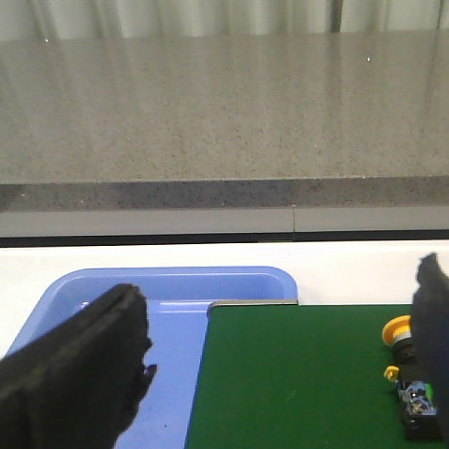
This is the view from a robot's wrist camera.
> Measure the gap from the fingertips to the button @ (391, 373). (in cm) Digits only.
25.1
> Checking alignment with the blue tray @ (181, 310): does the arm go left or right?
left
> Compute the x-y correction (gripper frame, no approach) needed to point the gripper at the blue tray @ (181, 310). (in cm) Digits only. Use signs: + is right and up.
(-9.8, -19.9)
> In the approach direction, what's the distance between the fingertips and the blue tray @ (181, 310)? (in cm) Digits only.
31.7
